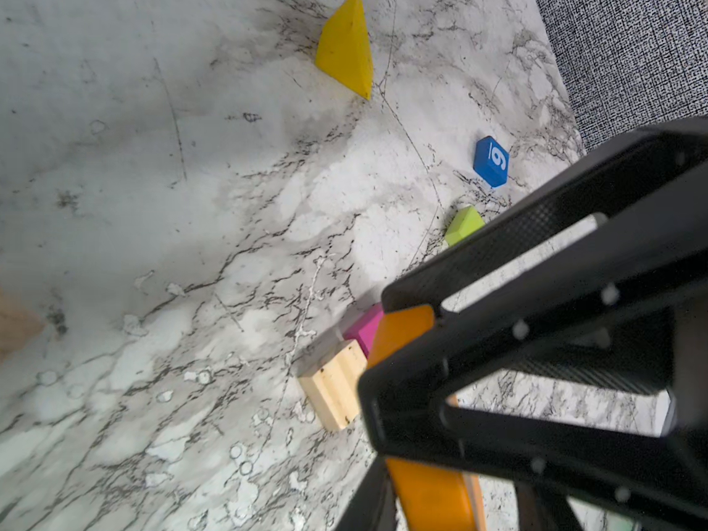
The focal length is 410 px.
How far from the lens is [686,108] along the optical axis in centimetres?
43.9

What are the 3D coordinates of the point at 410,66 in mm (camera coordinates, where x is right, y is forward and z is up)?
(45, 312, 144)

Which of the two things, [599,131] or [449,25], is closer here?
[449,25]

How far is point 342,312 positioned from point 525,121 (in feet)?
0.991

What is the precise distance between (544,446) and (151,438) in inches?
6.18

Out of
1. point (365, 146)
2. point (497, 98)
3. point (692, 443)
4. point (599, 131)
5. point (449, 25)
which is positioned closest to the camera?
point (692, 443)

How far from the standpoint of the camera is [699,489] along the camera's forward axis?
0.062 meters

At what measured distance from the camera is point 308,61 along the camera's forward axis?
0.257 m

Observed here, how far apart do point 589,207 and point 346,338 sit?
0.160 m

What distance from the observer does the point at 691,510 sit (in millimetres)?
60

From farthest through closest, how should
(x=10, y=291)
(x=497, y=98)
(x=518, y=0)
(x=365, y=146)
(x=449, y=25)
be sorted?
(x=518, y=0) → (x=497, y=98) → (x=449, y=25) → (x=365, y=146) → (x=10, y=291)

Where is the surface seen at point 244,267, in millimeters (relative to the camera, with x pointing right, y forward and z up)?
(-48, 213, 0)

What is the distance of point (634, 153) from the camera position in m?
0.084

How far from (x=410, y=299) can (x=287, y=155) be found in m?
0.153

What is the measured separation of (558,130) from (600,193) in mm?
430

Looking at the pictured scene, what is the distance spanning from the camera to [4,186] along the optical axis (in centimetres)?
17.4

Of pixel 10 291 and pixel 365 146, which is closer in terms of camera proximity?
pixel 10 291

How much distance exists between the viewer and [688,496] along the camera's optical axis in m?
0.062

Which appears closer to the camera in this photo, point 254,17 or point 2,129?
point 2,129

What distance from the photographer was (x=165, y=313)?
7.57 inches

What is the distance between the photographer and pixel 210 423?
0.636 ft

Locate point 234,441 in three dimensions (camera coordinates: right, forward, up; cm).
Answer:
(-4.7, 19.7, -6.9)

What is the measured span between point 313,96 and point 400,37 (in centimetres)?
10.8
